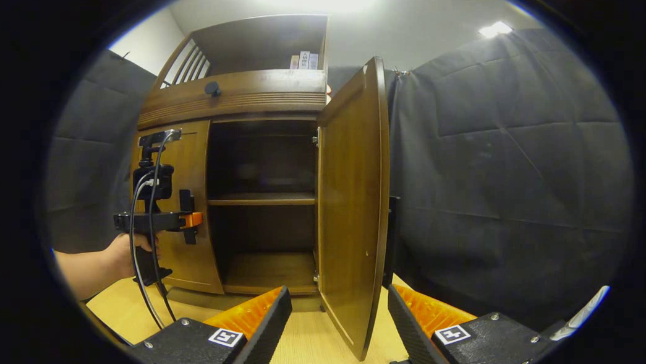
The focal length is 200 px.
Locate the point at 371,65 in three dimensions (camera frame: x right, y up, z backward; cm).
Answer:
(5.3, 15.6, -19.0)

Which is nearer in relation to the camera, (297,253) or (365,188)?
(365,188)

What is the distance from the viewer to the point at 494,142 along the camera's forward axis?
0.514m

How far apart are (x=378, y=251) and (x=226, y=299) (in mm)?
610

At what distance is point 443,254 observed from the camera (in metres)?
0.653

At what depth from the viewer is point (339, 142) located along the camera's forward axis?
0.997 ft

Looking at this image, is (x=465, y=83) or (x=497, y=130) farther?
(x=465, y=83)

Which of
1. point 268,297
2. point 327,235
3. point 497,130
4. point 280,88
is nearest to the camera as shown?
point 268,297

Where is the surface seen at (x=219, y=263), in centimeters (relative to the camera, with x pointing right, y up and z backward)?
(-28.5, -23.8, -43.7)

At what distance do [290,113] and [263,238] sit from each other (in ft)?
1.961

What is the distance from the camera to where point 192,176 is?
400mm

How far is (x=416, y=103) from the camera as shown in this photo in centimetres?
93.6

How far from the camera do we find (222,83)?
0.408 meters

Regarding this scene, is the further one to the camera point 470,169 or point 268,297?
point 470,169

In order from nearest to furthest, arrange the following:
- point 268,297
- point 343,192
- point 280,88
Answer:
point 268,297 → point 343,192 → point 280,88

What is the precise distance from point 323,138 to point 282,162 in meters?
0.362

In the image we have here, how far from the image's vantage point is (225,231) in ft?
2.399

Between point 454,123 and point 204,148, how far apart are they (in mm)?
920

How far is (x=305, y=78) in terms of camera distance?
43.7 cm

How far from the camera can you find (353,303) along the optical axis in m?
0.227

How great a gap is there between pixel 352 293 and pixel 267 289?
0.334 meters

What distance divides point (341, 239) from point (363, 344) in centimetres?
18.9

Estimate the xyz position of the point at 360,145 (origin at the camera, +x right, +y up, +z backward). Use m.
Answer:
(0.043, 0.048, -0.225)
